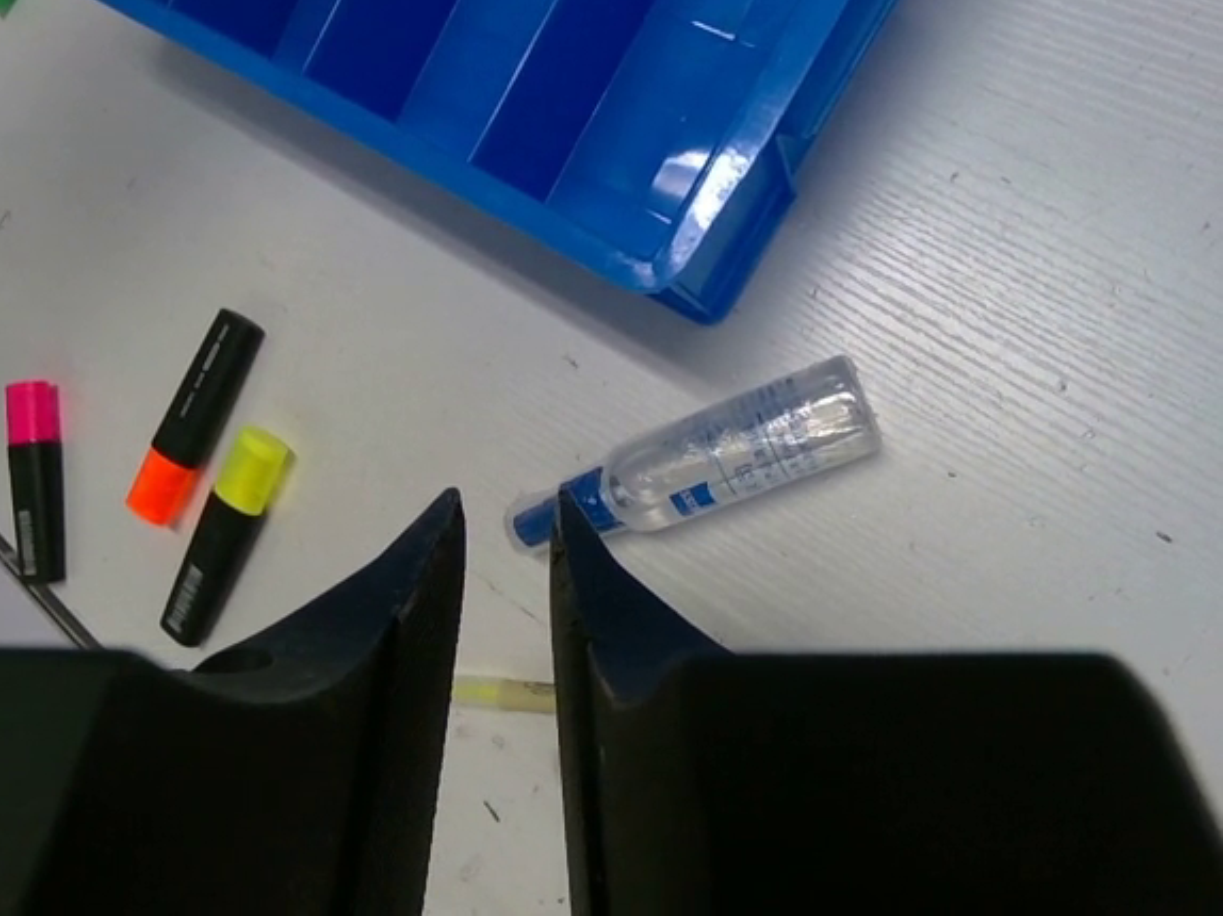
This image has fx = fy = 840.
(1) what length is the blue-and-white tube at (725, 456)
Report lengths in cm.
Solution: It's 13.3 centimeters long.
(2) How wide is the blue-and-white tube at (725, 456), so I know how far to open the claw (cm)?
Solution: About 3.2 centimeters.
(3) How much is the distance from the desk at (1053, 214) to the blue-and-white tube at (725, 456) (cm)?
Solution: Approximately 12.8 centimeters.
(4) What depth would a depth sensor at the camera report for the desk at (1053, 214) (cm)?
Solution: 26.1 centimeters from the camera.
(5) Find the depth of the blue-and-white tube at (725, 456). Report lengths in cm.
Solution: The depth is 26.7 centimeters.
